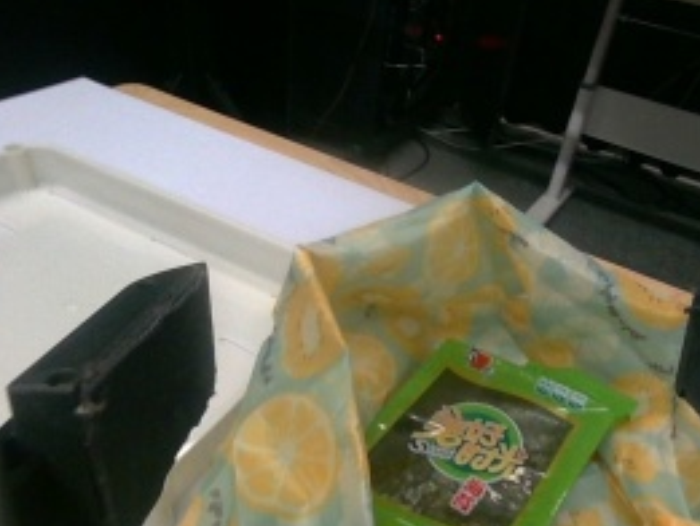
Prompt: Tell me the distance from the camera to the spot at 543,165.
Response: 2.05 m

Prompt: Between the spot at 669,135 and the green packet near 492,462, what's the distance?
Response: 1.65 m

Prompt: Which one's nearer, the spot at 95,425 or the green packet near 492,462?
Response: The spot at 95,425

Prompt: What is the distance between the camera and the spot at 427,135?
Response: 2.14 m

